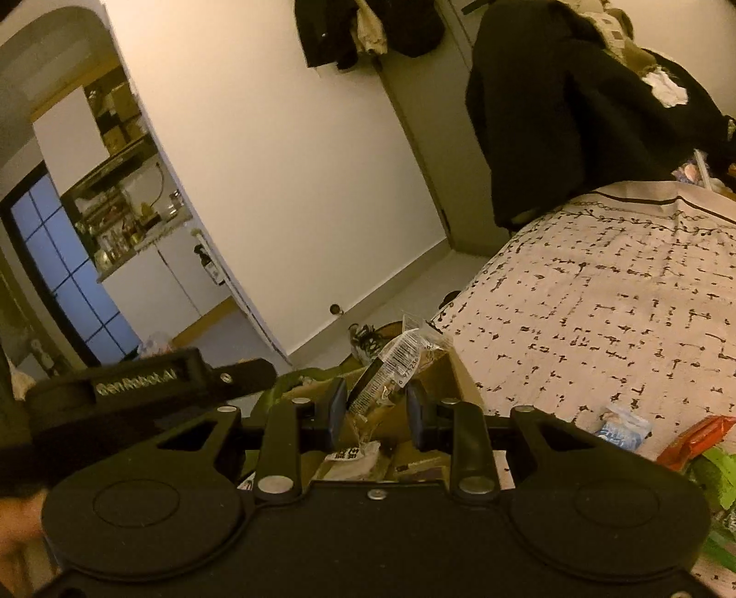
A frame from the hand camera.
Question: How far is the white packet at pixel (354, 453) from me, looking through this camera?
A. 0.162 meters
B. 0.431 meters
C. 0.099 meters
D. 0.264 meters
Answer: D

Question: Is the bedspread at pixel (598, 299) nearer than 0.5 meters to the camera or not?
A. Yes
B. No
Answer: A

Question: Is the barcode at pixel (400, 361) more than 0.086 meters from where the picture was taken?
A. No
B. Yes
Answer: B

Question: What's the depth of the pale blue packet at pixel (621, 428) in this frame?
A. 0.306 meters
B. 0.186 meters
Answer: B

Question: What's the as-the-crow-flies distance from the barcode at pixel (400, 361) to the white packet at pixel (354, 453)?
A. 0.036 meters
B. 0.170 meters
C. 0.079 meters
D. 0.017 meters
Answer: B

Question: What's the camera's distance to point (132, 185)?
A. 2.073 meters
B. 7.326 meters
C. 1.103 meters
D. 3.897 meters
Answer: A

